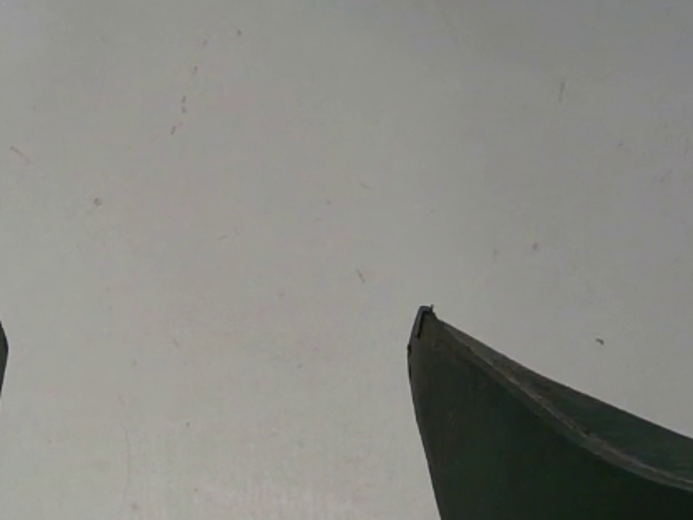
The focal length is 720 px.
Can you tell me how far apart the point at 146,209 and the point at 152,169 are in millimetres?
21

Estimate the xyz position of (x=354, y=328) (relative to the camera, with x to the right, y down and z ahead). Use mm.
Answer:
(2, 32, 342)

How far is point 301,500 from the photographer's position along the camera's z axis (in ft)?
1.142

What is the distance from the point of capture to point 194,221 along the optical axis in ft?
1.171

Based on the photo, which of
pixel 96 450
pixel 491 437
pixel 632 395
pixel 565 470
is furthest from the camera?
pixel 96 450

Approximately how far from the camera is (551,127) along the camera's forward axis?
326mm

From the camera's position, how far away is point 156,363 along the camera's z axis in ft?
1.186

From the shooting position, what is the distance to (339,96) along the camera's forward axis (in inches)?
13.49

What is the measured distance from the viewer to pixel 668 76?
0.317 m

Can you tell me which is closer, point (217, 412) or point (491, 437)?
point (491, 437)

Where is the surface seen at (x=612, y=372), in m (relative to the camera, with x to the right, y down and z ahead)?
(0.107, 0.046, 0.323)

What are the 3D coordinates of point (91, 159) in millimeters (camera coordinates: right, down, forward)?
(-137, -54, 368)

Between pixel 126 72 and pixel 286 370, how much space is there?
0.573 ft

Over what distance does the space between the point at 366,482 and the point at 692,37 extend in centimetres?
23.2

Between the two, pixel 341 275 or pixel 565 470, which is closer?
pixel 565 470

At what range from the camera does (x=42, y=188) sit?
37.4cm

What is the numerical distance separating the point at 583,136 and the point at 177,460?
0.242 m

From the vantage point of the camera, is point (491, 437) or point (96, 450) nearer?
point (491, 437)

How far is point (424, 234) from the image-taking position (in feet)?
1.103

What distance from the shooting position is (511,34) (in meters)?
0.328

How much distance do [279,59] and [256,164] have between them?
0.170 ft

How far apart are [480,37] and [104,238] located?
207 mm

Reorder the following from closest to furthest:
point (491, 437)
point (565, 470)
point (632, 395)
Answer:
1. point (565, 470)
2. point (491, 437)
3. point (632, 395)
